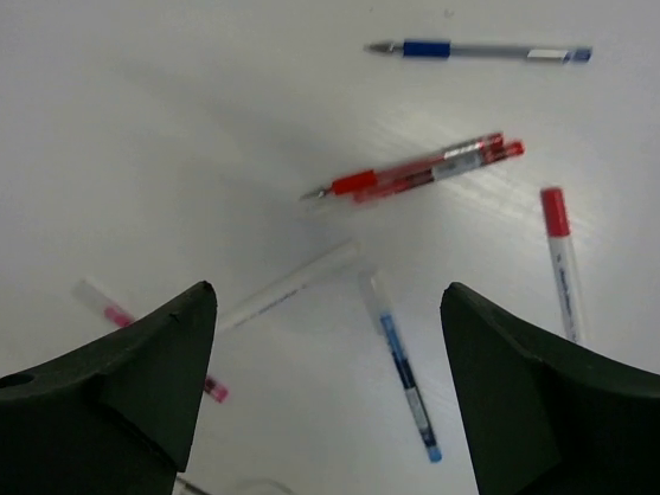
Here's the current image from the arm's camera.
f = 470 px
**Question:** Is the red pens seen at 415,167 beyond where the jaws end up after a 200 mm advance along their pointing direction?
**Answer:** no

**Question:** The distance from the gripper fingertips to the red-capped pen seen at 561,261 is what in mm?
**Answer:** 214 mm in a straight line.

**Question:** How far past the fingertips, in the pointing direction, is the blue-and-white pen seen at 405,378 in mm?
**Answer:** Still 49 mm.

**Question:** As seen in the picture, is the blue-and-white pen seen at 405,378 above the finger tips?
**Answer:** No.

